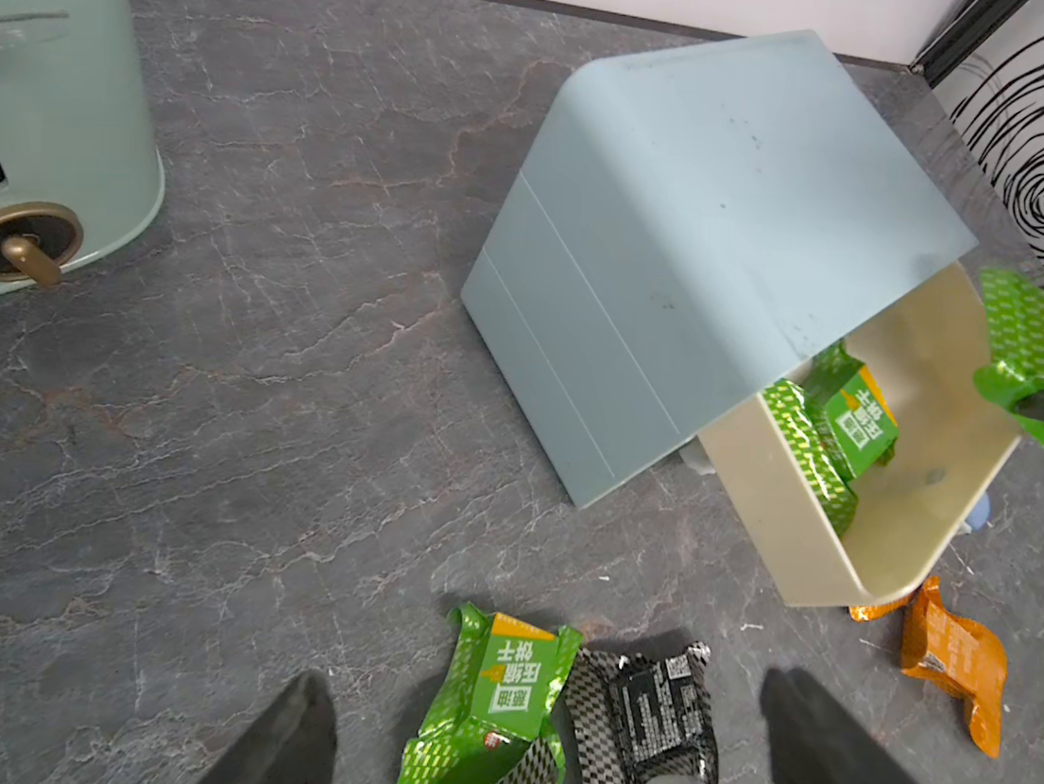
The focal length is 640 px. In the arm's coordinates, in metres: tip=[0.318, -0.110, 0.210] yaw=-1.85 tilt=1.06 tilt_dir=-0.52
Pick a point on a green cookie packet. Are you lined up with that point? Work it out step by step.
Green cookie packet: pixel (513, 660)
Going straight down, the gripper lands at: (350, 729)
Gap right in the picture ≈ 0.062 m
Gap up in the picture ≈ 0.024 m
Picture right, in the arm's axes = (cos(yaw), sin(yaw)) = (cos(-1.85), sin(-1.85)) = (-0.276, -0.961)
Picture up, in the arm's axes = (-sin(yaw), cos(yaw)) = (0.961, -0.276)
Move = gap right · picture right + gap up · picture up = 0.062 · (-0.276, -0.961) + 0.024 · (0.961, -0.276) = (0.006, -0.066) m
New position = tip + move = (0.318, -0.110) + (0.006, -0.066) = (0.324, -0.176) m
Distance to move = √(0.006² + (-0.066)²) = 0.066 m
Lined up (within 0.02 m)? 0.066 ≥ 0.02, so no
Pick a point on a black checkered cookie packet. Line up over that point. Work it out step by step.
Black checkered cookie packet: pixel (640, 707)
Going straight down, the gripper lands at: (350, 729)
Gap right in the picture ≈ 0.125 m
Gap up in the picture ≈ 0.009 m
Picture right, in the arm's axes = (cos(yaw), sin(yaw)) = (cos(-1.85), sin(-1.85)) = (-0.276, -0.961)
Picture up, in the arm's axes = (-sin(yaw), cos(yaw)) = (0.961, -0.276)
Move = gap right · picture right + gap up · picture up = 0.125 · (-0.276, -0.961) + 0.009 · (0.961, -0.276) = (-0.026, -0.123) m
New position = tip + move = (0.318, -0.110) + (-0.026, -0.123) = (0.292, -0.233) m
Distance to move = √((-0.026)² + (-0.123)²) = 0.126 m
Lined up before the move (within 0.02 m)? 0.126 ≥ 0.02, so no
